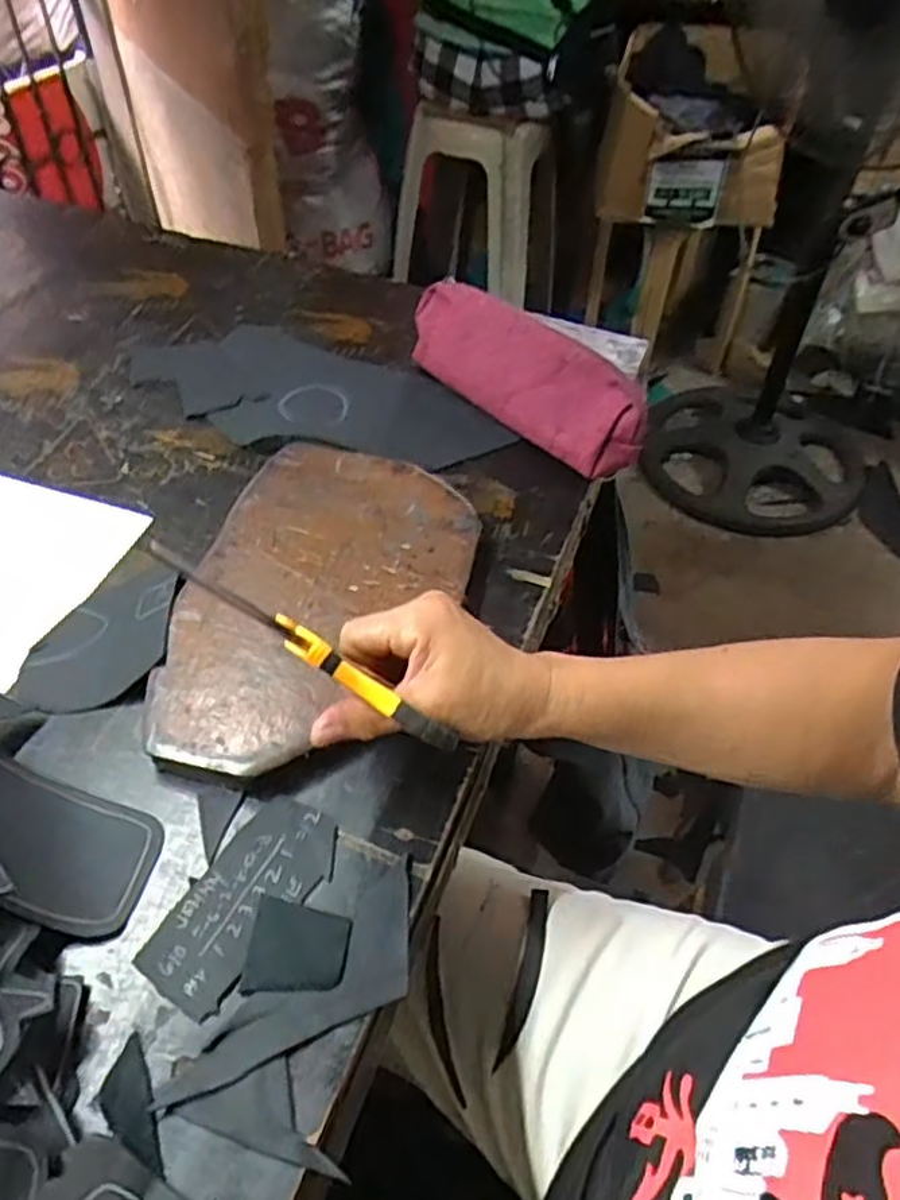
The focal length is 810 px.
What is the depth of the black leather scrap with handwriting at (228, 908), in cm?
41.4
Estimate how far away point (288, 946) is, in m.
0.394
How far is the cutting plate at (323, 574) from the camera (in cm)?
52.6
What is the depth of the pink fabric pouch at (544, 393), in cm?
65.1
